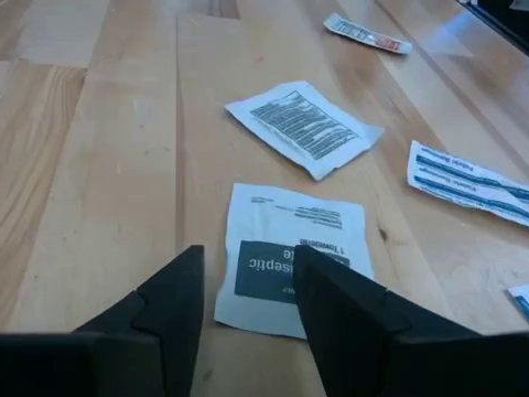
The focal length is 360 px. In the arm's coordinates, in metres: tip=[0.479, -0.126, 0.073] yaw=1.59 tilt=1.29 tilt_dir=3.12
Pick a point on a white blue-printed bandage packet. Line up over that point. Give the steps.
White blue-printed bandage packet: at (454, 180)
Spot straight below the gripper: (246, 284)
Error right in the image ≈ 0.101 m
Error up in the image ≈ 0.063 m
Image right, in the arm's axes = (cos(yaw), sin(yaw)) = (cos(1.59), sin(1.59)) = (-0.019, 1.000)
Image up, in the arm's axes = (-sin(yaw), cos(yaw)) = (-1.000, -0.019)
Move = error right * image right + error up * image up = 0.101 * (-0.019, 1.000) + 0.063 * (-1.000, -0.019) = (-0.065, 0.100) m
Target = tip + move = (0.479, -0.126) + (-0.065, 0.100) = (0.414, -0.026) m
Distance to move = sqrt((-0.065)^2 + 0.100^2) = 0.119 m
Lined up to begin with (within 0.02 m)? 0.119 >= 0.02, so no
